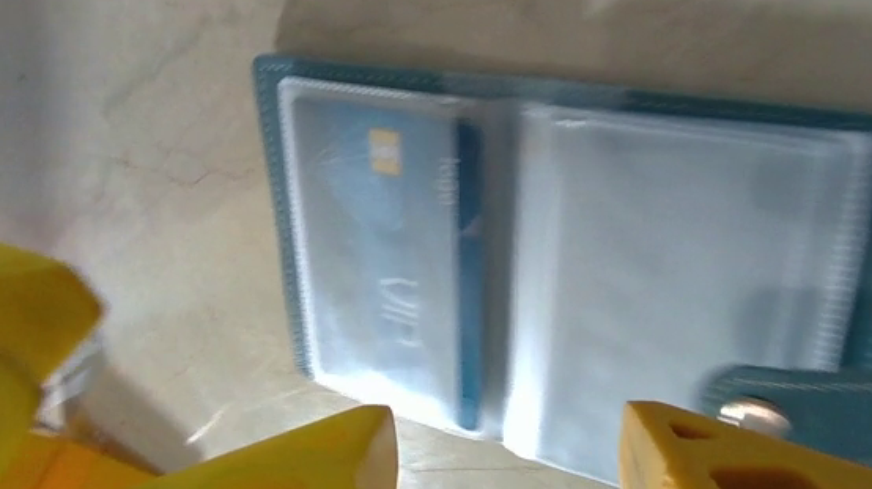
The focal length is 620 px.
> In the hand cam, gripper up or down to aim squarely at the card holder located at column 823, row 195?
up
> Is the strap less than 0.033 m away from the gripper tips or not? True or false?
false
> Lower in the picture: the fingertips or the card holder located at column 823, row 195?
the fingertips
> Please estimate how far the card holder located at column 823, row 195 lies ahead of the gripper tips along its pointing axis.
0.034 m
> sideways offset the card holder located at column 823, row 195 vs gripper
0.058 m right
